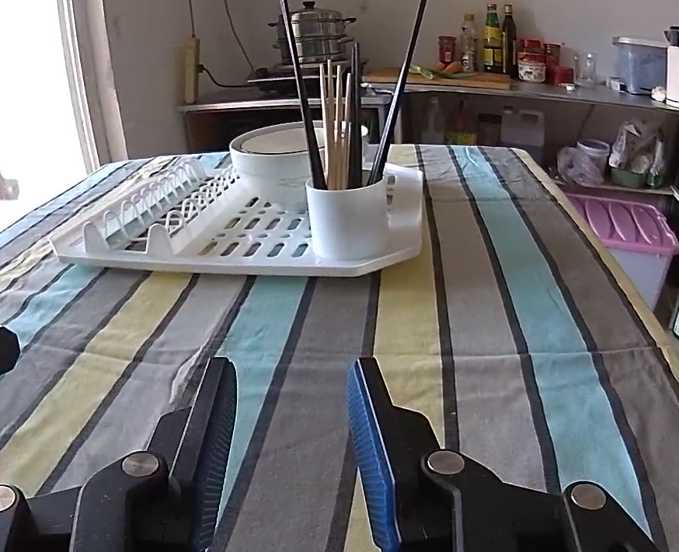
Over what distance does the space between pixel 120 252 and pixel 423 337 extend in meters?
0.30

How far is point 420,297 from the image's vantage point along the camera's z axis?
35.9 cm

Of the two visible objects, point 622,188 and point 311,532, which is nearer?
point 311,532

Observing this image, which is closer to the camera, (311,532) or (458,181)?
(311,532)

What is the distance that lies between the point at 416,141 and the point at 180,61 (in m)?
0.86

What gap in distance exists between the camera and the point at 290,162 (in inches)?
17.78

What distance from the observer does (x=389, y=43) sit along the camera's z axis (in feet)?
5.34

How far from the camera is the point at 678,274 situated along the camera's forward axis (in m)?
1.28

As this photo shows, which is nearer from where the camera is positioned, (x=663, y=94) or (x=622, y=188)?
(x=663, y=94)

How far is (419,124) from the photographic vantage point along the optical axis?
1.59 meters

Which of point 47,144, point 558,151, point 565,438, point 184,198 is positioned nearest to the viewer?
point 565,438

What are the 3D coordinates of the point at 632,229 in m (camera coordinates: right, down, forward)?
(0.916, -0.130, 1.281)

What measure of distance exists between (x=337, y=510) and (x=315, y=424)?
5.7cm

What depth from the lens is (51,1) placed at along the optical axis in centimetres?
108.1

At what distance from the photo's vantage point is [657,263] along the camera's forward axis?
1198mm

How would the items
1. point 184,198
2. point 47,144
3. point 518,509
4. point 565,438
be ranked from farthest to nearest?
point 47,144 → point 184,198 → point 565,438 → point 518,509

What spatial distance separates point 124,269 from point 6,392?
18.0cm

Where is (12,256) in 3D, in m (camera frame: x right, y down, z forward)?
(-0.380, -0.019, 0.465)

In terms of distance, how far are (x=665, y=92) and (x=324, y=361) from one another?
140.7 cm

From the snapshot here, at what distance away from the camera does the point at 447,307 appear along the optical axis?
346 mm

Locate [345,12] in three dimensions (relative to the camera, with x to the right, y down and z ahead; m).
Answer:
(0.043, -0.994, 1.626)

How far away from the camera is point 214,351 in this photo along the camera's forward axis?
30.8 cm

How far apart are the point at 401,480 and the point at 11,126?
3300 millimetres
